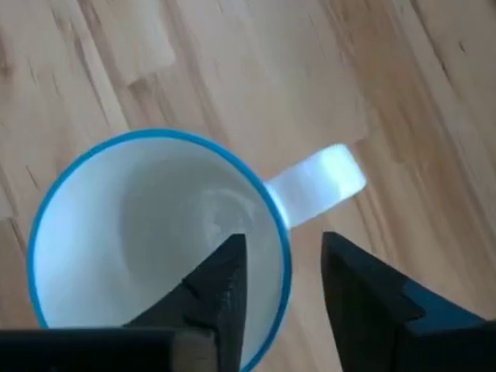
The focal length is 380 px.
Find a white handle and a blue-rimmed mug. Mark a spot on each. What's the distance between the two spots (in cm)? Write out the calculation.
White handle: at (321, 180), depth ≈ 11.9 cm
Blue-rimmed mug: at (98, 215), depth ≈ 13.8 cm
Offset across the image ≈ 7.9 cm
Depth offset = 13.8 - 11.9 = 1.9 cm
Distance = √(offset across the image² + depth offset²) = √(7.9² + 1.9²) = 8.1 cm
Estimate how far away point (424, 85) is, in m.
0.204
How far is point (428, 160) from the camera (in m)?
0.203
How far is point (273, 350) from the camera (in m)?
0.214
